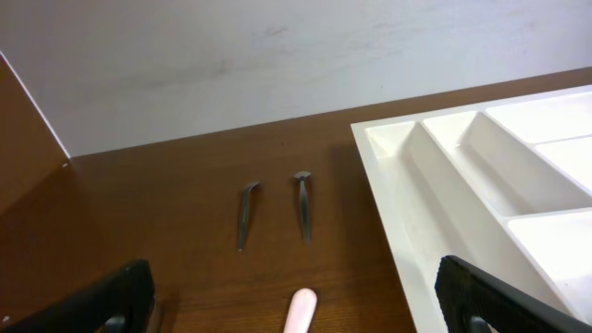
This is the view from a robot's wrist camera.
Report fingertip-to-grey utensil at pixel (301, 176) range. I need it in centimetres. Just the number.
33.6

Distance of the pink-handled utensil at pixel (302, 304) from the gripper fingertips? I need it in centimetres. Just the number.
18.2

